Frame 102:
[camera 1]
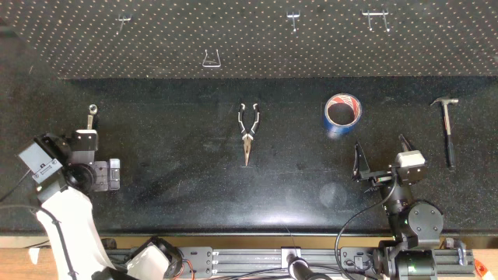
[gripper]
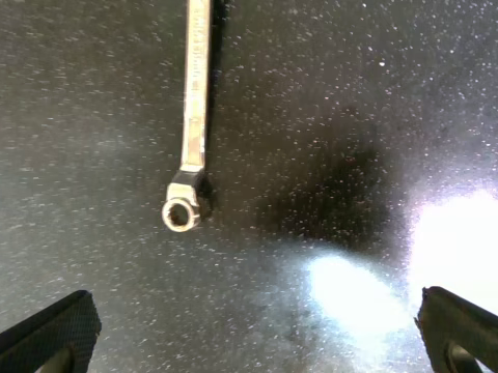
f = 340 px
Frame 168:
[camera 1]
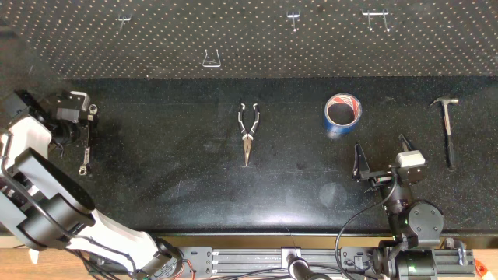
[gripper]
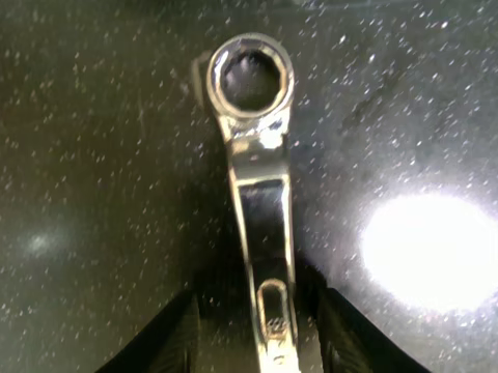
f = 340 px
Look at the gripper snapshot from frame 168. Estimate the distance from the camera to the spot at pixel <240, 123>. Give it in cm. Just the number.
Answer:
8.5
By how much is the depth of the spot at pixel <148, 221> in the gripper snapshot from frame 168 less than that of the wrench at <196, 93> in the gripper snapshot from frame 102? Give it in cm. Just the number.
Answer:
7.2
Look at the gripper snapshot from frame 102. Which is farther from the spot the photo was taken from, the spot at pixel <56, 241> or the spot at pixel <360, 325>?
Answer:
spot at pixel <56, 241>
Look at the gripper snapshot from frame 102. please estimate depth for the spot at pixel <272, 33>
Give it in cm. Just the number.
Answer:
16.1
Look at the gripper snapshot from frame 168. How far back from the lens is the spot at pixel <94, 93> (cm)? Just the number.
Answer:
9.3
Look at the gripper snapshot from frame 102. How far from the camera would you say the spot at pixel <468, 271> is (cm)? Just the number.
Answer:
14.8
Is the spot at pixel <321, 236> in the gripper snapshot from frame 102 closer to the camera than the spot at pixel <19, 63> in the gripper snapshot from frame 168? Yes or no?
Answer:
No
